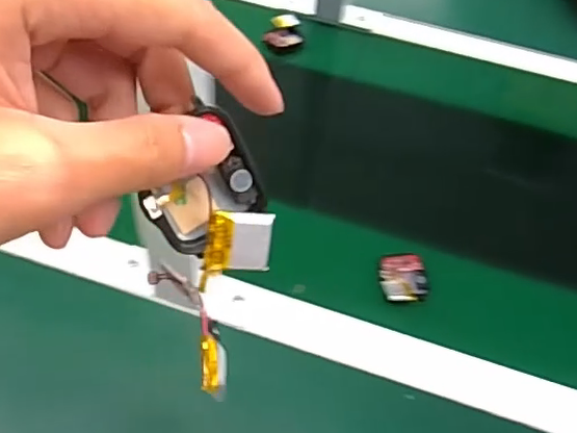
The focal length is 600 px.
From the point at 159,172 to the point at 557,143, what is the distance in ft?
3.449

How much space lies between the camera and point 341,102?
2.892 ft

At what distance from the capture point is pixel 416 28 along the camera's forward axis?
74.4 centimetres

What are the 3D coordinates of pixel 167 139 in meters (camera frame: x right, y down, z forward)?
(-0.035, -0.022, 0.178)

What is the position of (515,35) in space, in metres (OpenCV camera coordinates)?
(0.355, -0.283, 0.947)

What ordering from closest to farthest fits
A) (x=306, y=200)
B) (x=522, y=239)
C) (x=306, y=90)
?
1. (x=306, y=90)
2. (x=306, y=200)
3. (x=522, y=239)

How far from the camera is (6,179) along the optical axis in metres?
0.136

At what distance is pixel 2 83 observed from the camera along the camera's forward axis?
0.142m

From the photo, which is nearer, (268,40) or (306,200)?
(268,40)

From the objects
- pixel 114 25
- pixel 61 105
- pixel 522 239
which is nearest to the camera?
pixel 114 25

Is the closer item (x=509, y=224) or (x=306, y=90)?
(x=306, y=90)

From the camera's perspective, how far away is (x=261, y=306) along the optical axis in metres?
0.489

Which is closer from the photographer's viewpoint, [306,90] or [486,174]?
[306,90]

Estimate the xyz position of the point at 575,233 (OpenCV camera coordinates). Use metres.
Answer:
(0.529, 0.032, 1.114)

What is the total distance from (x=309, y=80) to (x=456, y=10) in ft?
1.089

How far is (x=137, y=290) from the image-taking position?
0.481 m

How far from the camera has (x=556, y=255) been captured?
1.164m

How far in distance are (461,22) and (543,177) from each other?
0.335 meters

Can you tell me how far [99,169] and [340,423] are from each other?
51.6 cm

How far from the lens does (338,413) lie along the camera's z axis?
611 millimetres

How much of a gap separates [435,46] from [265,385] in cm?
44.5

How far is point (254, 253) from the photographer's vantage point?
20.4 cm

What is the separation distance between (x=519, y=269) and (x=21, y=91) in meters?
1.202
